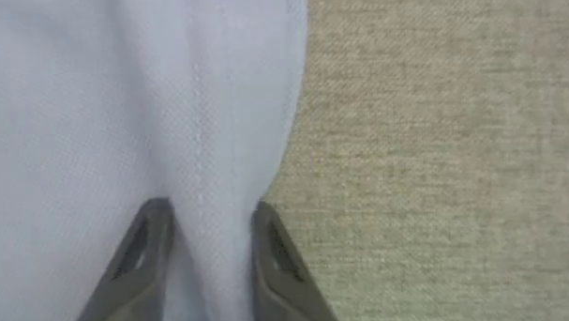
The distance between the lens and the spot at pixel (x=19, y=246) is 9.4 cm.
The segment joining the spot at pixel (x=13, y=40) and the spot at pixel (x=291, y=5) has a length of 6.2 cm.
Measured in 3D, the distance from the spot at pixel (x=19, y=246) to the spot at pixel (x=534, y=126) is 11.6 cm.
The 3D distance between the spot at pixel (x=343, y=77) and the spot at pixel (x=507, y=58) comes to 3.5 cm.
